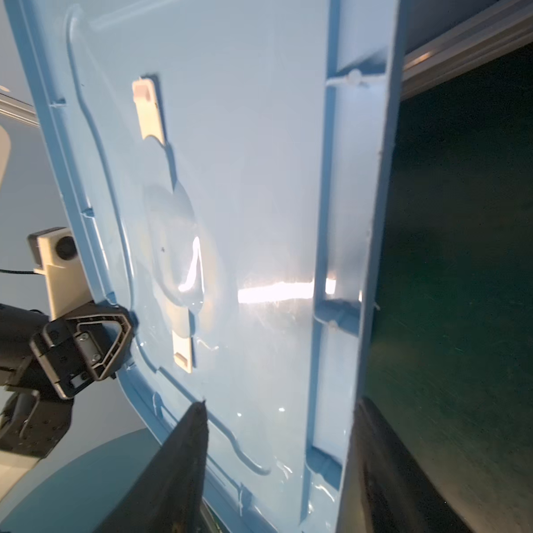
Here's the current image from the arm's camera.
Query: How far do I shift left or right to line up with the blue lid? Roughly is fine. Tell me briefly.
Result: 27 mm to the left, roughly.
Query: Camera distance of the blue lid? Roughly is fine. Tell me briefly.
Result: That's 134 mm.
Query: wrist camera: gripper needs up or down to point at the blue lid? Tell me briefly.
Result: Up, in its own frame.
